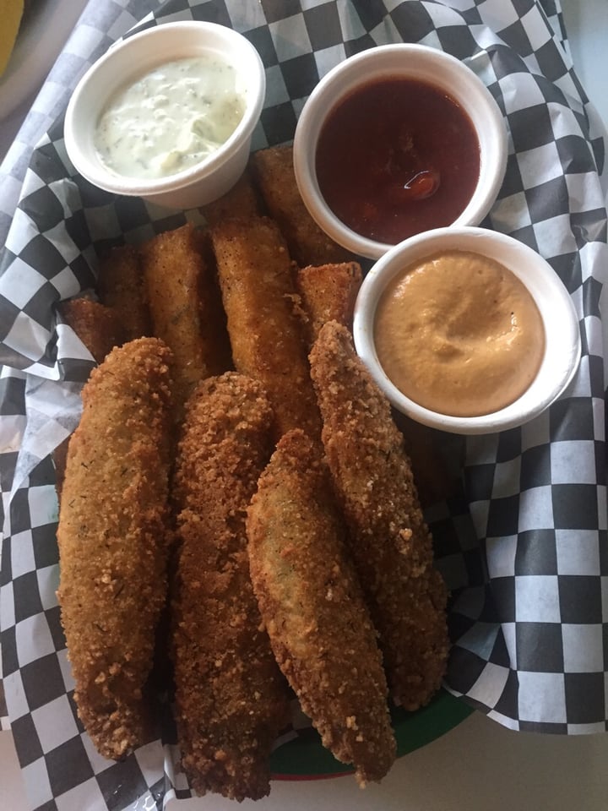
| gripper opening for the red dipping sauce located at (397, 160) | 5 cm |
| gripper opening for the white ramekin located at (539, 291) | 7 cm |
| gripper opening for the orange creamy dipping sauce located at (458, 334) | 5 cm |
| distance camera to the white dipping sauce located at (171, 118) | 29 cm |
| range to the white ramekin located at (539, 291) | 29 cm |
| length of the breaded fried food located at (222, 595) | 12 cm |
